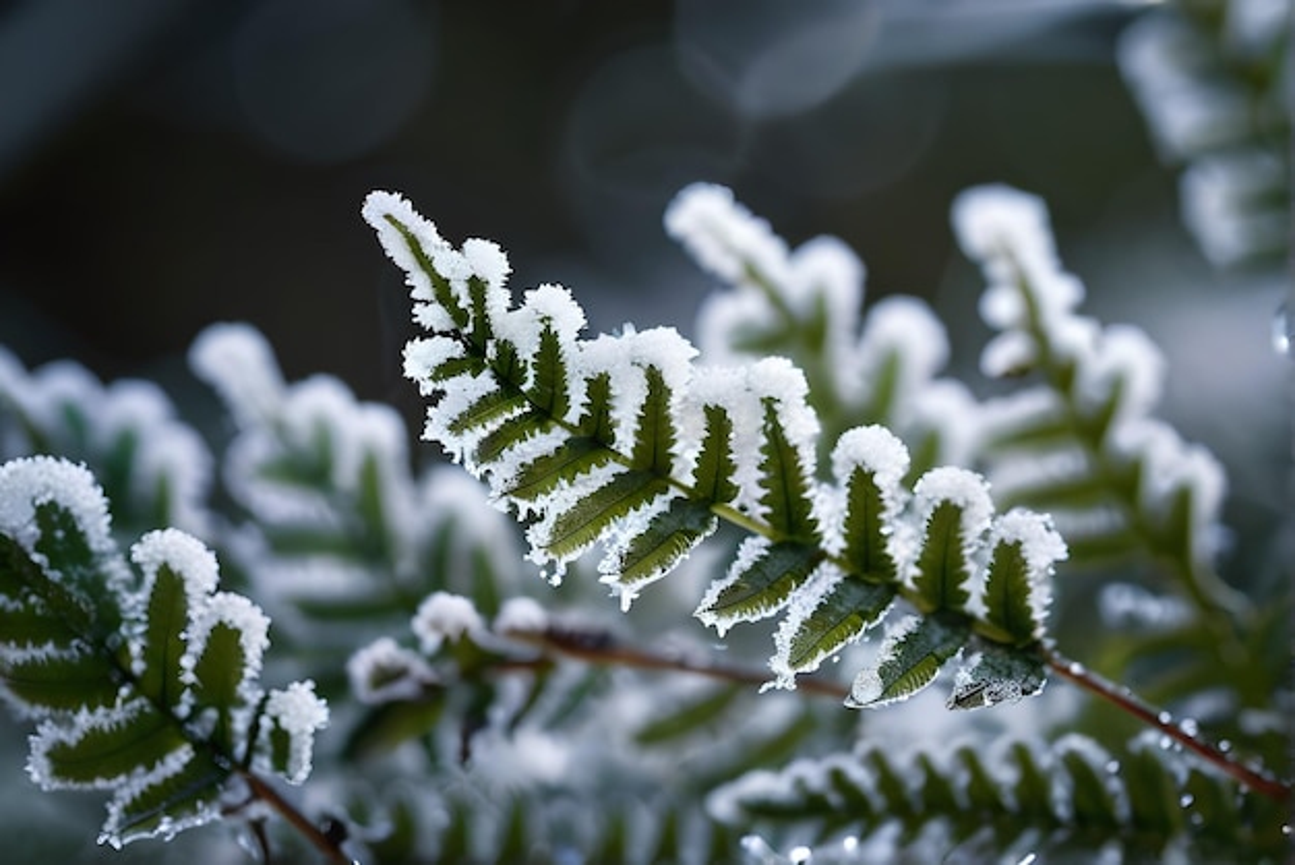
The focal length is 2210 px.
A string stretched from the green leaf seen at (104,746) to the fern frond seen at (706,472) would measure 8.0 centimeters.
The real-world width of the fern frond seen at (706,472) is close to 3.3 centimeters.
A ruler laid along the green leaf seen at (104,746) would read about 1.8 centimeters.
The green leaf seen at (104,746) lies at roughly 26.8 centimeters from the camera.
